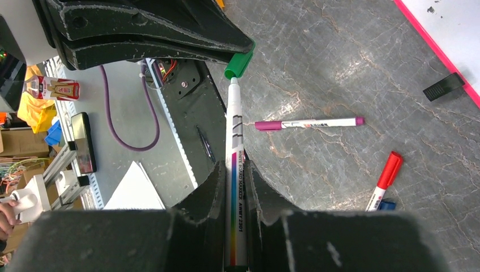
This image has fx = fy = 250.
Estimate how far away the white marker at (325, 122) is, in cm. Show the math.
Physical size ≈ 14.1 cm
Endpoints: (255, 126), (364, 121)
Size in the image = √((364 − 255)² + (126 − 121)²) = 109 px
Distance from the camera = focal length × physical size / size in the image = 250 × 14.1 / 109 = 32.3 cm
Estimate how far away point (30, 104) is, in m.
2.415
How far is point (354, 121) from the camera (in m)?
0.279
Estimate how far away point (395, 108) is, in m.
0.264
